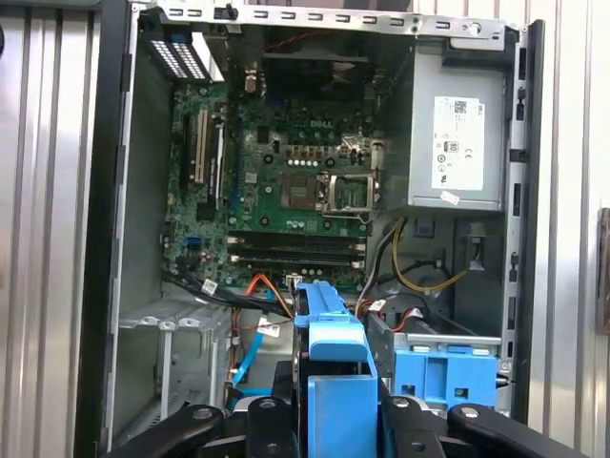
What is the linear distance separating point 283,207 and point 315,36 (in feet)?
0.64

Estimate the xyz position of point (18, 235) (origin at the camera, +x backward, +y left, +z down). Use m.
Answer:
(-0.474, 0.360, 0.002)

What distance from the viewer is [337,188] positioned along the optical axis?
453mm

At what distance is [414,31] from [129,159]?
10.31 inches

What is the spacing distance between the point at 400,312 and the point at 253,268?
6.85 inches

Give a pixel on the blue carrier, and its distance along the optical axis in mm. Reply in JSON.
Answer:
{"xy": [334, 344], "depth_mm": 120}

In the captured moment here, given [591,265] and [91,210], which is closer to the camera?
[91,210]

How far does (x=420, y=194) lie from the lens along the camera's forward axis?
31.4 centimetres

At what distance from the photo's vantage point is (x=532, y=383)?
0.47 metres

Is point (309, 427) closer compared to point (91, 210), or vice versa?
point (309, 427)

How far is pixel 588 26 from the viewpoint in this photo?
1.575 ft

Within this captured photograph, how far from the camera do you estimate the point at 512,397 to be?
0.30m

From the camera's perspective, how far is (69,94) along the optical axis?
478 mm

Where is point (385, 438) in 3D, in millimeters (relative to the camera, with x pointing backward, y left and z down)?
(-105, -23, 57)

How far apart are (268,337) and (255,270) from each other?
86mm

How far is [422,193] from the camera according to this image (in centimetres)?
31.4

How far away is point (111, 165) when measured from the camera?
0.980 ft

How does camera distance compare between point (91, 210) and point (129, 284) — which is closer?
point (91, 210)
